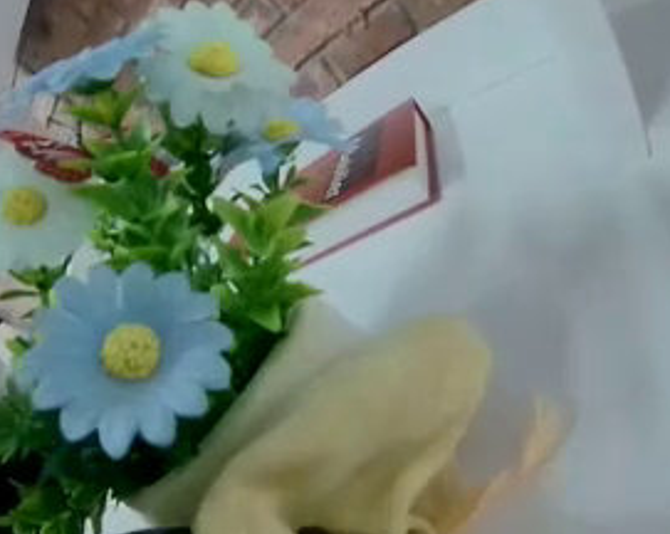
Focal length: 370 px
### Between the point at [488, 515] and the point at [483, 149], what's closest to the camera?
the point at [488, 515]

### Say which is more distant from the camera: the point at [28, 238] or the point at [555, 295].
the point at [555, 295]

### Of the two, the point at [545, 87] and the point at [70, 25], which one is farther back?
the point at [70, 25]

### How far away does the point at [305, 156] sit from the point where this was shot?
about 50.7 cm

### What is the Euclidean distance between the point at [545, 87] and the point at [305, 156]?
about 29.2 cm

